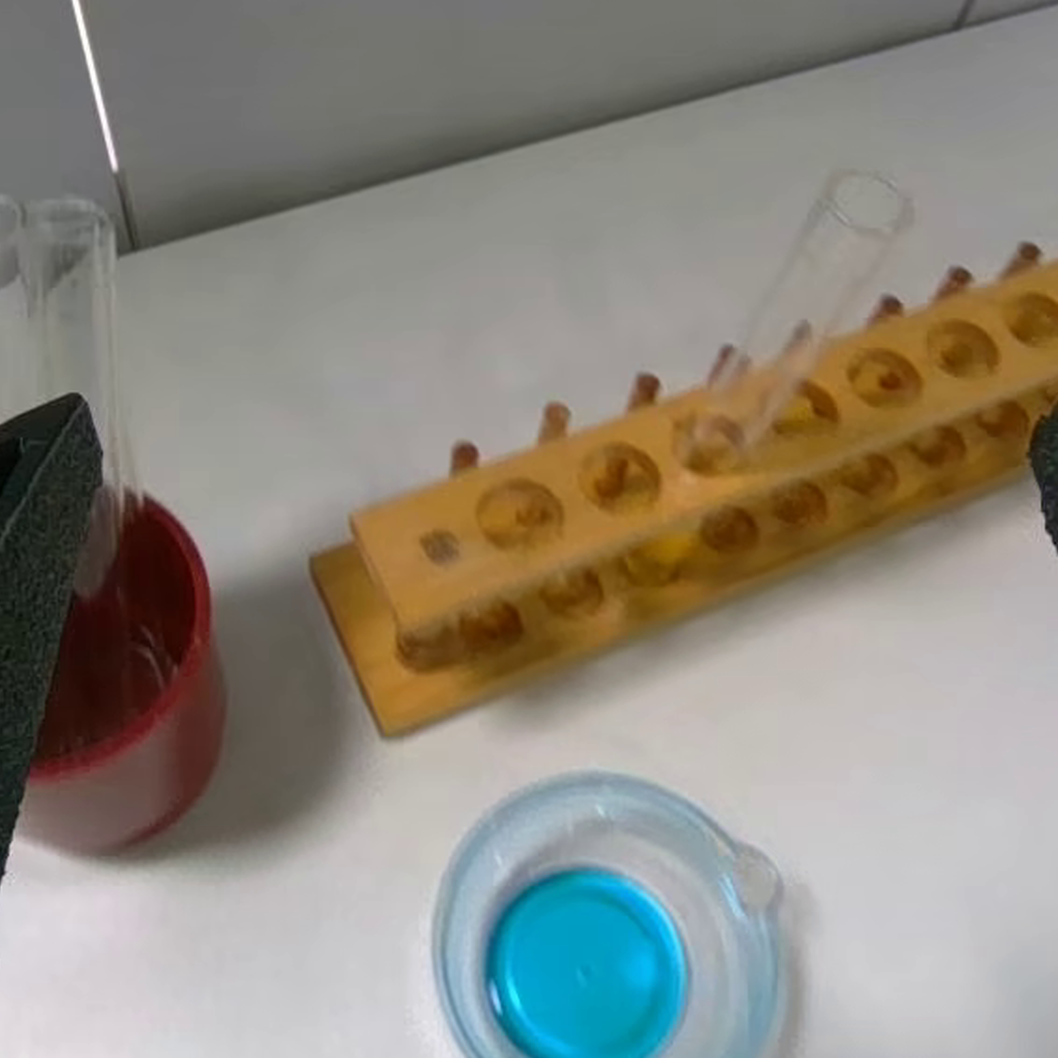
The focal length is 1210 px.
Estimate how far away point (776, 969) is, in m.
0.346
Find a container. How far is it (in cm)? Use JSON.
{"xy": [608, 944], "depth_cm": 34.5}
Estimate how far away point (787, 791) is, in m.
0.376
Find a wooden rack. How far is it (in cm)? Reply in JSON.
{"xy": [965, 372], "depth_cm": 36.8}
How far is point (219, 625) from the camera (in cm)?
39.6
